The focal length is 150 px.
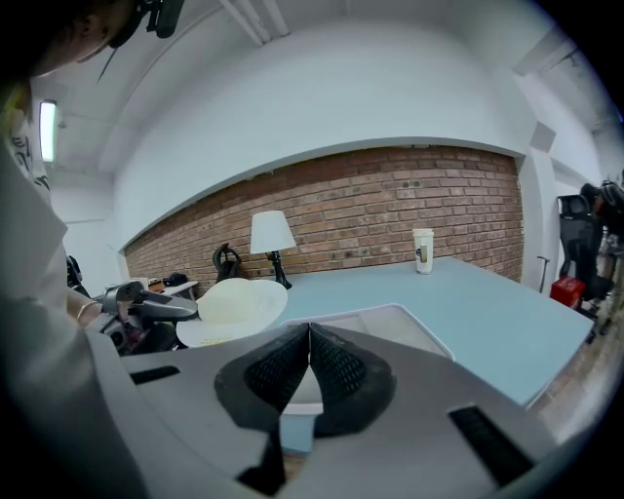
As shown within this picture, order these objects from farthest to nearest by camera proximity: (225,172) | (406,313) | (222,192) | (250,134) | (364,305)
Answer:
(222,192) → (225,172) → (250,134) → (364,305) → (406,313)

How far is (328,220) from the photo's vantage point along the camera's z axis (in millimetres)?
847

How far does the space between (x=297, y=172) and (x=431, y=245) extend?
810 millimetres

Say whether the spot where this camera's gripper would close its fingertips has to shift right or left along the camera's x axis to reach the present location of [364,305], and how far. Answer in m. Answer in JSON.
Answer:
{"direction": "right", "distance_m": 0.171}

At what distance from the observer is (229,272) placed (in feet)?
2.346

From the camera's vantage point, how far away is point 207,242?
3.501 ft

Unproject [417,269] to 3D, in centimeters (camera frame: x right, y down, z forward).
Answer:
(47.2, 8.8, 57.3)

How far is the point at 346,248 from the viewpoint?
84.6 cm

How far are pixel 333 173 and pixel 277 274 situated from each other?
64.3cm

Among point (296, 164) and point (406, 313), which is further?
point (296, 164)

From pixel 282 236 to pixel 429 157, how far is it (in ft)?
3.175

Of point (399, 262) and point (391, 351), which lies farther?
point (399, 262)

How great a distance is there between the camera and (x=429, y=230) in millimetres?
517

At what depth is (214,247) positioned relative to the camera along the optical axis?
105.4 centimetres

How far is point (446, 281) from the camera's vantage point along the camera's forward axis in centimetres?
43.8

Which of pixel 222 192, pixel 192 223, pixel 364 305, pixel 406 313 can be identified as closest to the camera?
pixel 406 313

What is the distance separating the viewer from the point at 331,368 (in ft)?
0.248

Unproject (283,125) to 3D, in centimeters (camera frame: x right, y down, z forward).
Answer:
(-16.2, -70.4, 67.7)

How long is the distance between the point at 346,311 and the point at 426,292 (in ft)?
0.918

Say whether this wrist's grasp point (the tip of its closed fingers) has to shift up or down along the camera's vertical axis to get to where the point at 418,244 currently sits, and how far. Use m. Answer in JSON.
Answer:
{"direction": "up", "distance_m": 0.077}

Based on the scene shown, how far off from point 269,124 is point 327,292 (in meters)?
0.967

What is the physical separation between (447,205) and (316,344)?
3.431 ft

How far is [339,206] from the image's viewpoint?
2.694 feet

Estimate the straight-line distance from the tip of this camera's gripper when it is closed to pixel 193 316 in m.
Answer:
0.155

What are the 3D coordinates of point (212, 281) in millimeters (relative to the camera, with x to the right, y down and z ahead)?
(-859, 270, 1112)

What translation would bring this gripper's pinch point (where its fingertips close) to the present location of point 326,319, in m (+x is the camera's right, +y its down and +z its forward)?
(0.044, 0.127, 0.254)

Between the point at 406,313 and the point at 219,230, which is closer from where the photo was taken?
the point at 406,313
